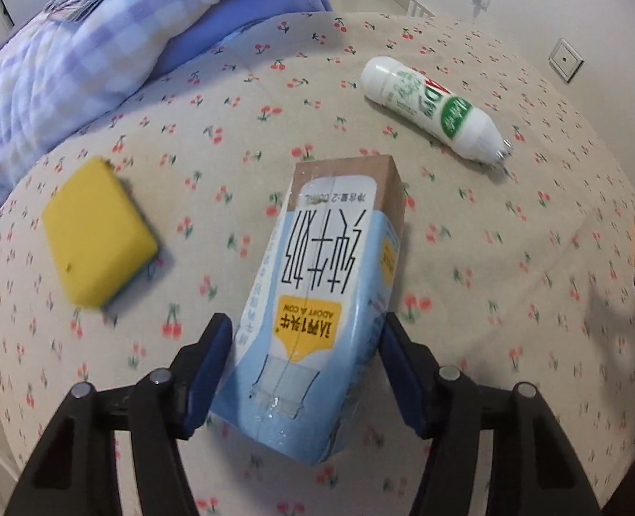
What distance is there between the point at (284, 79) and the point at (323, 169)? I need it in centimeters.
13.4 centimeters
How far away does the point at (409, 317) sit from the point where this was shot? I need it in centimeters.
13.9 centimeters
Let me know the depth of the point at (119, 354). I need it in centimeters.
12.8 centimeters
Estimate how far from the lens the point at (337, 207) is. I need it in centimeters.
10.9 centimeters
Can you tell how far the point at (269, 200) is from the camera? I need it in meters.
0.160 meters
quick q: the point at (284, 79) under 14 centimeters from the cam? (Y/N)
N
